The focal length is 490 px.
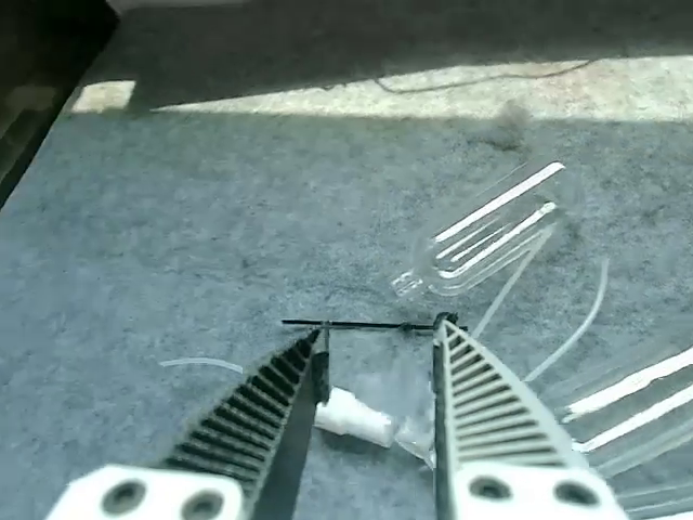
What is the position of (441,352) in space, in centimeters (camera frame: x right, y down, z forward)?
(2.3, 2.3, 11.9)

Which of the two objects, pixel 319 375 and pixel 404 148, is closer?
pixel 319 375

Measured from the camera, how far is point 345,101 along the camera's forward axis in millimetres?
370

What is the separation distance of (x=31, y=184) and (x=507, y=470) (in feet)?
1.584

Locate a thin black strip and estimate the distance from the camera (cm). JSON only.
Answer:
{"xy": [368, 326], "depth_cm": 28.2}

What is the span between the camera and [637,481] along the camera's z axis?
8.44 inches

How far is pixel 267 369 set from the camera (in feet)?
0.372

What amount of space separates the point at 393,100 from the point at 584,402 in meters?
0.234

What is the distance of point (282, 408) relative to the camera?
101 millimetres

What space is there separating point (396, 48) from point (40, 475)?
0.385 m

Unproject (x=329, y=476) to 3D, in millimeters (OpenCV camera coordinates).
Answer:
(-9, 113, 254)

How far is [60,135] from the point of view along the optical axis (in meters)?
0.457

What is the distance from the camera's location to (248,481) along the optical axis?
0.271 feet

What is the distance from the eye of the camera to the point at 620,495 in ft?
0.702

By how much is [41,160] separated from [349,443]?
38.7 cm

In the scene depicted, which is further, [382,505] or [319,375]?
[382,505]

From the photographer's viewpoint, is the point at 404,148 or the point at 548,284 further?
the point at 404,148

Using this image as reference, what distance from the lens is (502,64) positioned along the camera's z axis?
13.43 inches
